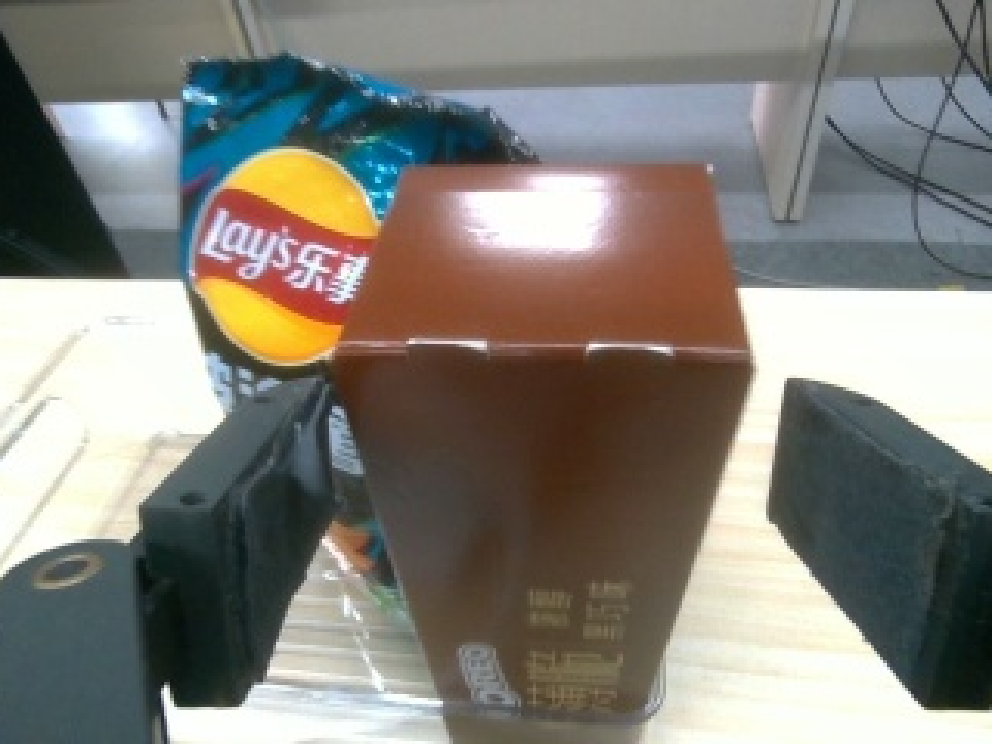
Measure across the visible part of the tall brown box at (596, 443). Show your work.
True size ≈ 5.2 cm
Opposite edges: (362, 446), (731, 442)
Size in pixels = √((731 - 362)² + (446 - 442)²) = 369 px
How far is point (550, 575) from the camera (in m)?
0.12
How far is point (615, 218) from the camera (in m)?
0.10
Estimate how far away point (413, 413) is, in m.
0.09
